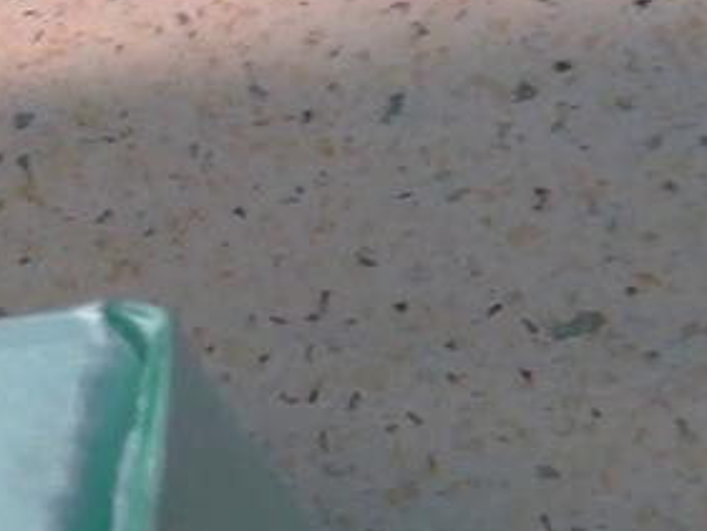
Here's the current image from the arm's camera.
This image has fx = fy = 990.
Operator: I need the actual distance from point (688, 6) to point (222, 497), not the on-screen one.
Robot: 12.0 cm
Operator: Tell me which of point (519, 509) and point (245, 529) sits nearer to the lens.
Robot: Point (245, 529)
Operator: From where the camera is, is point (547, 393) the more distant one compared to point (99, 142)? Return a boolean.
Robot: False
